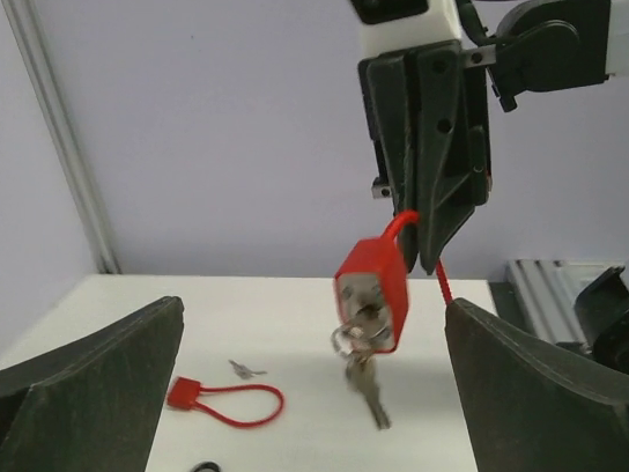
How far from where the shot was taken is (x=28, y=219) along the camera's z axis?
0.695 m

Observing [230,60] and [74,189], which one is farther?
[74,189]

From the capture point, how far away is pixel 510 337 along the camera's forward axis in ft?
0.348

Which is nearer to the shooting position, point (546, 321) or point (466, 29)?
point (466, 29)

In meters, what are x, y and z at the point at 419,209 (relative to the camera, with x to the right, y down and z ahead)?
(0.056, -0.014, 0.239)

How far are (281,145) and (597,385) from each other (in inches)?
26.62

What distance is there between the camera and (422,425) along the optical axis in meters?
0.469

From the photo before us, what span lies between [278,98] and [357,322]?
0.598 meters

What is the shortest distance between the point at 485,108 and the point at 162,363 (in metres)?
0.234

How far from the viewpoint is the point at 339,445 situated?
455 mm

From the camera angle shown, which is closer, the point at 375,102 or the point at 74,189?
the point at 375,102

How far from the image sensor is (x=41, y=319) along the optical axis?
0.715m

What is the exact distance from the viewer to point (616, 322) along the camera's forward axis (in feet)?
1.252

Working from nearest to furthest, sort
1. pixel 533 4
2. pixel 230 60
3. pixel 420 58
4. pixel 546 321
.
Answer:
1. pixel 420 58
2. pixel 533 4
3. pixel 546 321
4. pixel 230 60

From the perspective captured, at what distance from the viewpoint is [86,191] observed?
0.797 metres

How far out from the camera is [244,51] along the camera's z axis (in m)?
0.668

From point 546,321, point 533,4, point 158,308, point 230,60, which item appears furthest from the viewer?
point 230,60

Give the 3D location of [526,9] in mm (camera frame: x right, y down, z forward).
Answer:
(137, -145, 288)

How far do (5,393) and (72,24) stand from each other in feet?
2.541

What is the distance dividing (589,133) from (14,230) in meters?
0.854

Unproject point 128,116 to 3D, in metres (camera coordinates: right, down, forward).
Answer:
(-0.303, -0.195, 0.742)

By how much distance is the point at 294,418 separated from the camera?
493 millimetres

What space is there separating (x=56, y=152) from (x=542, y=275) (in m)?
0.817
